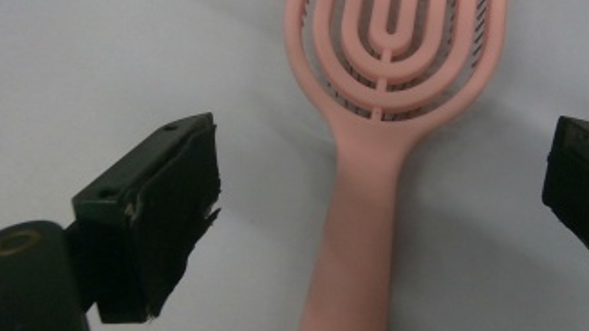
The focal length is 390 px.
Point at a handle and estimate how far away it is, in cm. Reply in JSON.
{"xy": [347, 297], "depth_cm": 11.5}
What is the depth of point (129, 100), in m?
0.159
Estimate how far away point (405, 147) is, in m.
0.128
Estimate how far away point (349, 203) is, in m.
0.124
